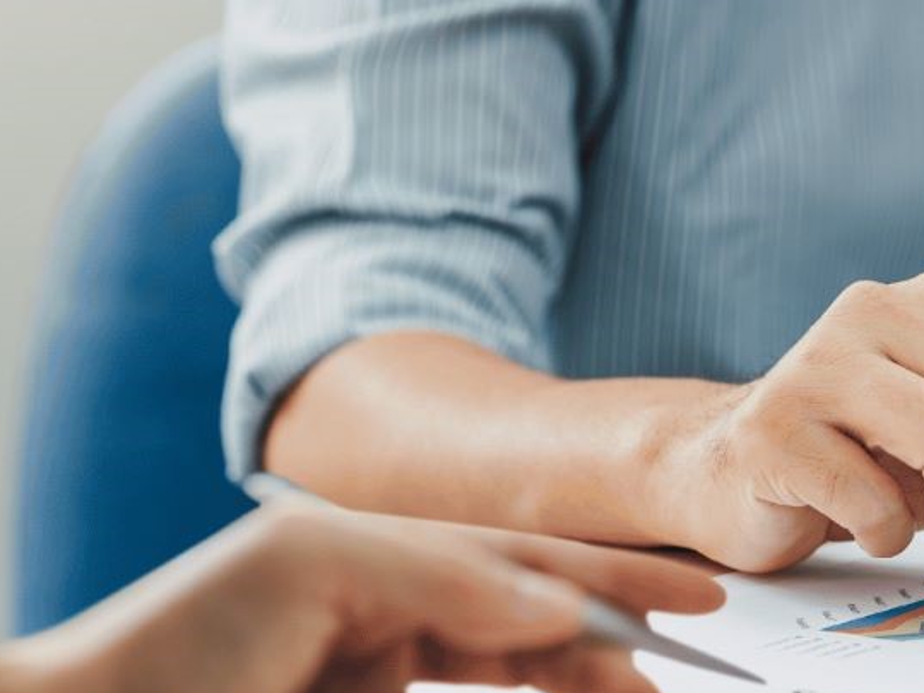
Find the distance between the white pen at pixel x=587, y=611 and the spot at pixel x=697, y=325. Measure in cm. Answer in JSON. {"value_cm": 53.3}
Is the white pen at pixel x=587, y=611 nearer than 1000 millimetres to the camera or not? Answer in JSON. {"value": true}
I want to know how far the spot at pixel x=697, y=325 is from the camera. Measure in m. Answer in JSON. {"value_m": 1.151}
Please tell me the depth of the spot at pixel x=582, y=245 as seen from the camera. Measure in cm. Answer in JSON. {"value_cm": 115.2}
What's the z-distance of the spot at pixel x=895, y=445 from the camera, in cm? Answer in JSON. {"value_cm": 80.3}
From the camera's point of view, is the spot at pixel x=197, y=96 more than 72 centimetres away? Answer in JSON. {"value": true}
